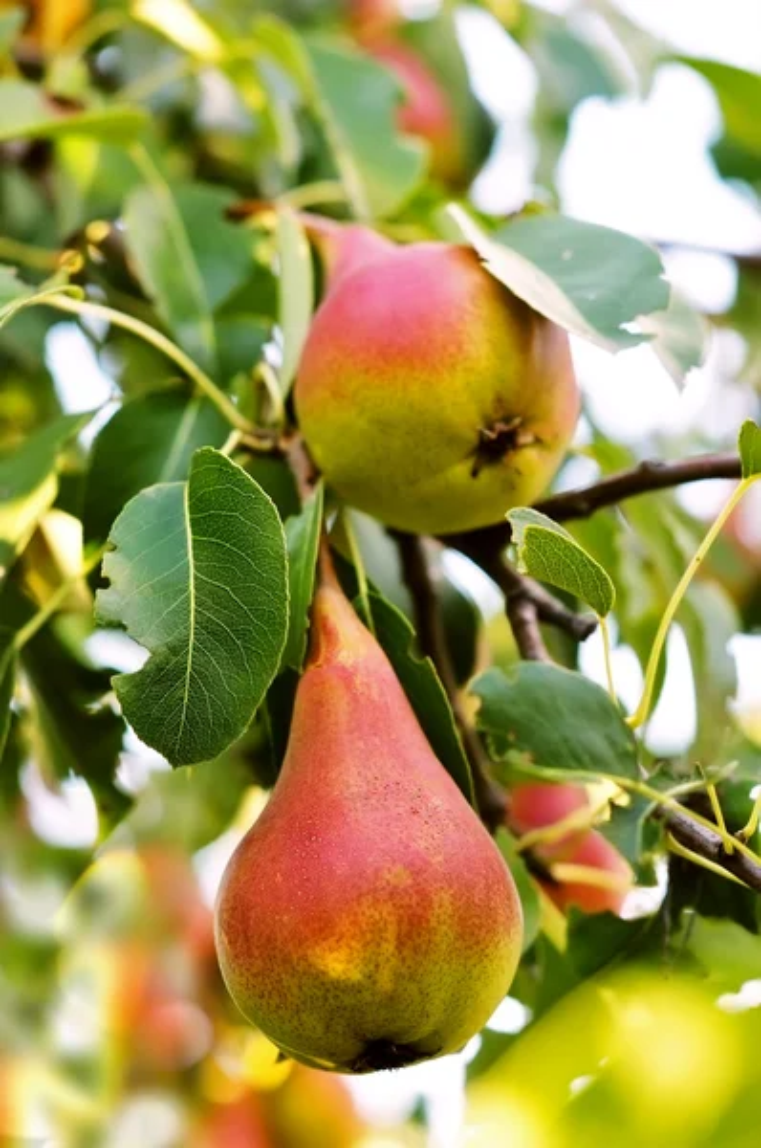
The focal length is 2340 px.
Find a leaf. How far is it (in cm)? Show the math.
Pixel: (197, 605)
Opposite edges: (190, 762), (209, 448)
Size in the image = √((209 - 190)² + (762 - 448)²) = 315 px
True size ≈ 7.1 cm
Depth = focal length · true size / size in the image = 2340 · 7.1 / 315 = 52.7 cm
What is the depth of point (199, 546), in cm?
54.1
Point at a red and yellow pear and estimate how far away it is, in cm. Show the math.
Pixel: (366, 877)
Opposite edges: (327, 571), (381, 1068)
Size in the image = √((381 - 327)² + (1068 - 571)²) = 500 px
True size ≈ 11.1 cm
Depth = focal length · true size / size in the image = 2340 · 11.1 / 500 = 51.9 cm
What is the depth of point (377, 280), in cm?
60.1
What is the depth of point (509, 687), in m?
0.574
